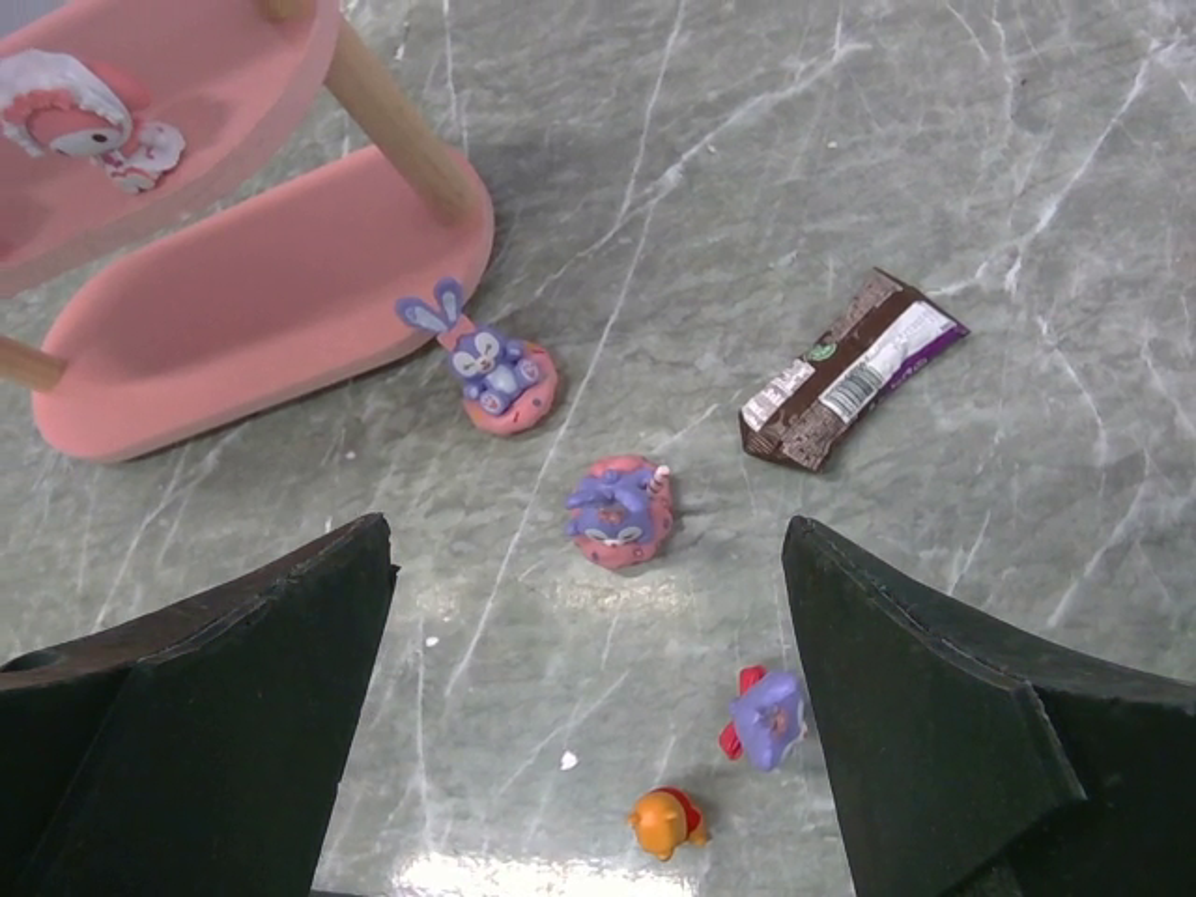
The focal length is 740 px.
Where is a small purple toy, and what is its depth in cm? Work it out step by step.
Pixel: (767, 727)
Opposite edges: (731, 707), (804, 730)
Size in pixels = √((804 − 731)² + (730 − 707)²) = 77 px
Physical size ≈ 3.2 cm
Depth = focal length × physical size ÷ size in pixels = 740 × 3.2 ÷ 77 = 30.8 cm
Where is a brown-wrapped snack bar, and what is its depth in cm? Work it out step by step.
Pixel: (890, 331)
Opposite edges: (764, 458), (925, 297)
Size in pixels = √((925 − 764)² + (458 − 297)²) = 228 px
Physical size ≈ 12.1 cm
Depth = focal length × physical size ÷ size in pixels = 740 × 12.1 ÷ 228 = 39.3 cm
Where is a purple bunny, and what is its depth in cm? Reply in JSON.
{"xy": [492, 363], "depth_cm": 43.6}
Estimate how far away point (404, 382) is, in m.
0.498
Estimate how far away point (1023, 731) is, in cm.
6.1
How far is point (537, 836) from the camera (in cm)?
37.7
